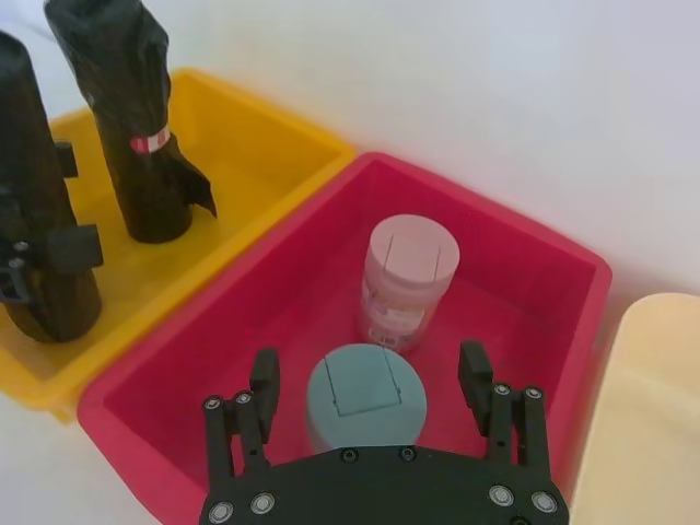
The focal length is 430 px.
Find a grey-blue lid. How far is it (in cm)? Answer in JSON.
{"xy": [365, 394], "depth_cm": 17.6}
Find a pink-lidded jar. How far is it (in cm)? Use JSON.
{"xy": [411, 263], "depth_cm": 22.7}
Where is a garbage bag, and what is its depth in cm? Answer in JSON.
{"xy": [113, 43], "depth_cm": 20.6}
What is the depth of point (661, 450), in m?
0.26
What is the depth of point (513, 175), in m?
0.28
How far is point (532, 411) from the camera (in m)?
0.14
